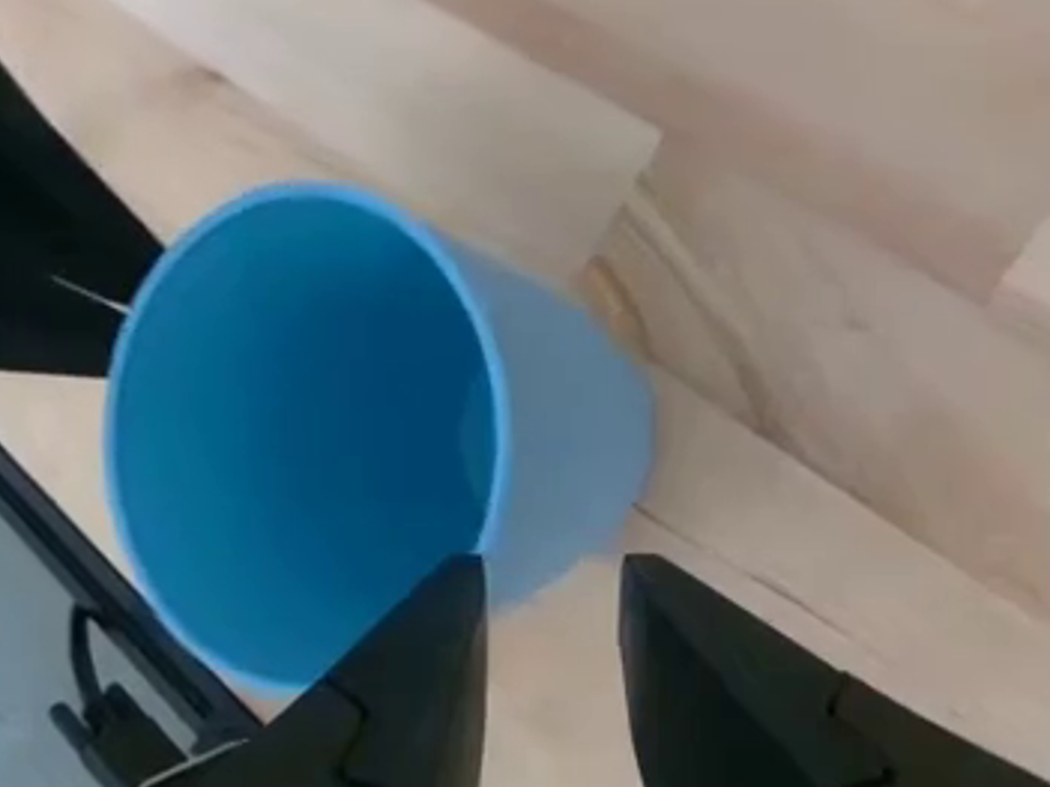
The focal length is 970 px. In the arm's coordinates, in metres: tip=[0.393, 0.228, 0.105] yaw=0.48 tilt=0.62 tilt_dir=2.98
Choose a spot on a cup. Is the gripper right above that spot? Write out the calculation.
Cup: at (333, 450)
Where the gripper would land: (785, 514)
Offset right in the picture ≈ -0.078 m
Offset up in the picture ≈ 0.013 m
Picture right, in the arm's axes = (cos(yaw), sin(yaw)) = (cos(0.48), sin(0.48)) = (0.887, 0.462)
Picture up, in the arm's axes = (-sin(yaw), cos(yaw)) = (-0.462, 0.887)
Move = offset right × picture right + offset up × picture up = -0.078 × (0.887, 0.462) + 0.013 × (-0.462, 0.887) = (-0.075, -0.025) m
Goal = tip + move = (0.393, 0.228) + (-0.075, -0.025) = (0.318, 0.203) m
Distance to move = √((-0.075)² + (-0.025)²) = 0.079 m
Lined up (within 0.02 m)? 0.079 ≥ 0.02, so no
